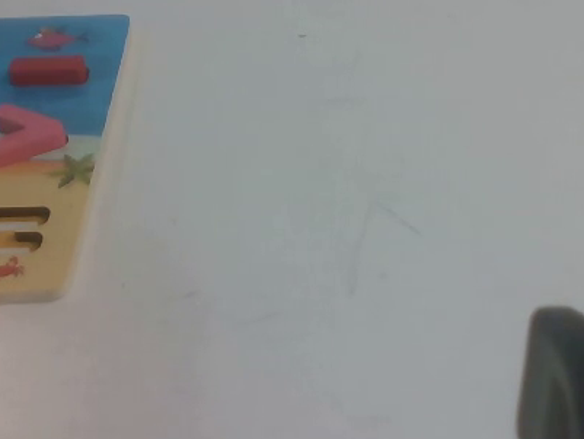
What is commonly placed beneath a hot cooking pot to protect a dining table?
A trivet

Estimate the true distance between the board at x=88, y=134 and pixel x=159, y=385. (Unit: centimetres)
12.9 cm

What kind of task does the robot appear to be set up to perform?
Possibly manipulating a toy board

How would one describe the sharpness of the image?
Somewhat soft and grainy

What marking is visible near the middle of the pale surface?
There are faint grey lines or scuffs that meet at an angle.

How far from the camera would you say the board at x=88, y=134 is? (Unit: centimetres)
35.2 cm

